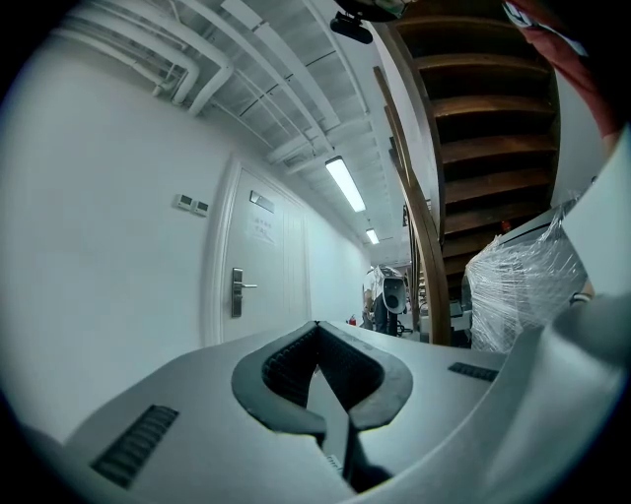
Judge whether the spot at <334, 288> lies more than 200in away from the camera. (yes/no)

No.

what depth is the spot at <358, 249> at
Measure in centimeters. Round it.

That's 475cm.

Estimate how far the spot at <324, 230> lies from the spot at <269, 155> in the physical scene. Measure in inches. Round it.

62in or so.

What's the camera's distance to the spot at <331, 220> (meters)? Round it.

Approximately 3.13m.

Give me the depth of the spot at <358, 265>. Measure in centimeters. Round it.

About 439cm.

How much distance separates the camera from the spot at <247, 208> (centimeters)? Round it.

The depth is 128cm.

